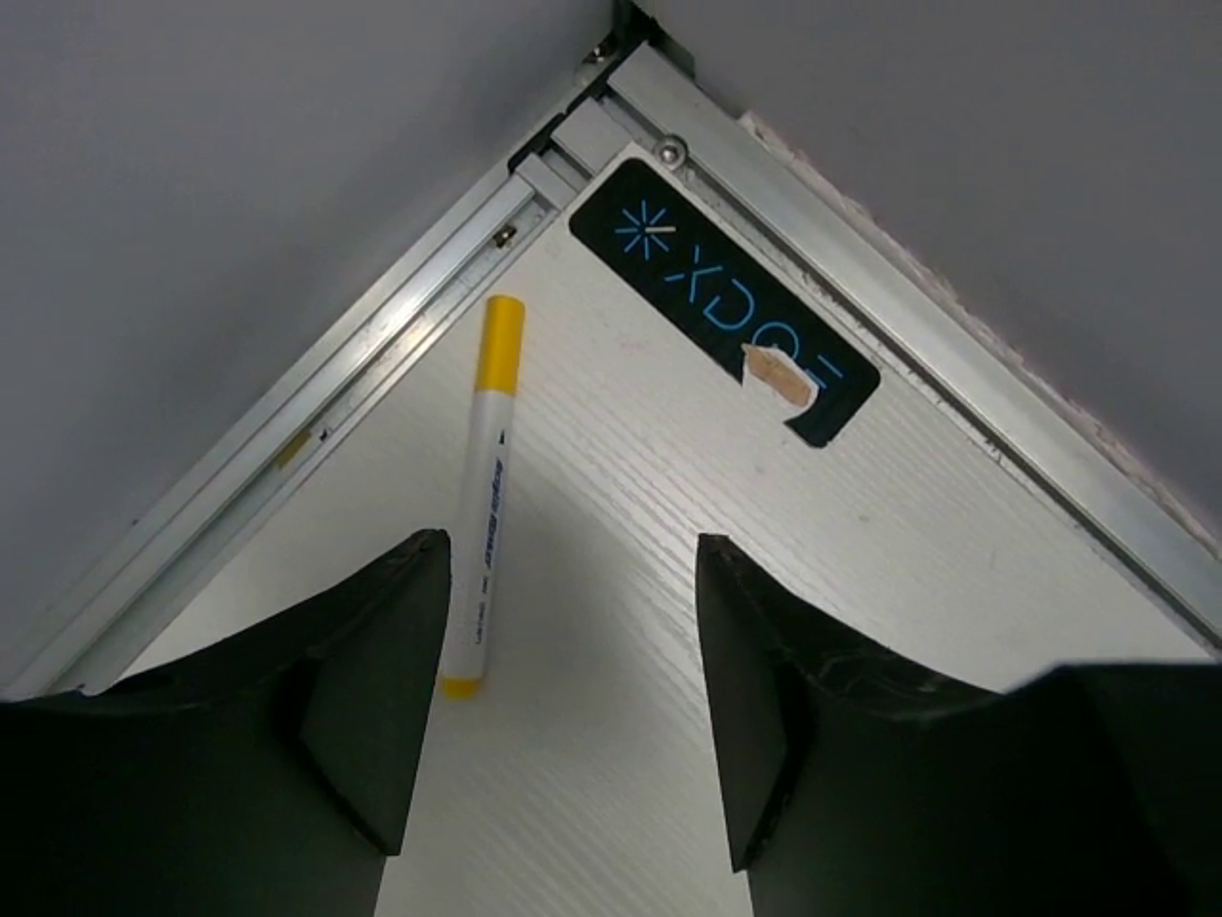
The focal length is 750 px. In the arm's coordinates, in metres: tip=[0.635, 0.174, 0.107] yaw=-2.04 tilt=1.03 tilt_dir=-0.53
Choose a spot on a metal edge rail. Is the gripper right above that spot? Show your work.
Metal edge rail: pixel (1173, 562)
Spot straight below the gripper: (557, 558)
Error right in the image ≈ 0.213 m
Error up in the image ≈ -0.001 m
Image right, in the arm's axes = (cos(yaw), sin(yaw)) = (cos(-2.04), sin(-2.04)) = (-0.452, -0.892)
Image up, in the arm's axes = (-sin(yaw), cos(yaw)) = (0.892, -0.452)
Move = error right * image right + error up * image up = 0.213 * (-0.452, -0.892) + (-0.001) * (0.892, -0.452) = (-0.097, -0.190) m
New position = tip + move = (0.635, 0.174) + (-0.097, -0.190) = (0.538, -0.016) m
Length of the move = sqrt((-0.097)^2 + (-0.190)^2) = 0.213 m
Lined up (within 0.02 m)? 0.213 >= 0.02, so no
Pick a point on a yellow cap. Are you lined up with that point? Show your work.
Yellow cap: pixel (506, 314)
Spot straight below the gripper: (557, 558)
Error right in the image ≈ -0.017 m
Error up in the image ≈ 0.076 m
Image right, in the arm's axes = (cos(yaw), sin(yaw)) = (cos(-2.04), sin(-2.04)) = (-0.452, -0.892)
Image up, in the arm's axes = (-sin(yaw), cos(yaw)) = (0.892, -0.452)
Move = error right * image right + error up * image up = -0.017 * (-0.452, -0.892) + 0.076 * (0.892, -0.452) = (0.075, -0.019) m
New position = tip + move = (0.635, 0.174) + (0.075, -0.019) = (0.710, 0.155) m
Length of the move = sqrt(0.075^2 + (-0.019)^2) = 0.077 m
Lined up (within 0.02 m)? 0.077 >= 0.02, so no
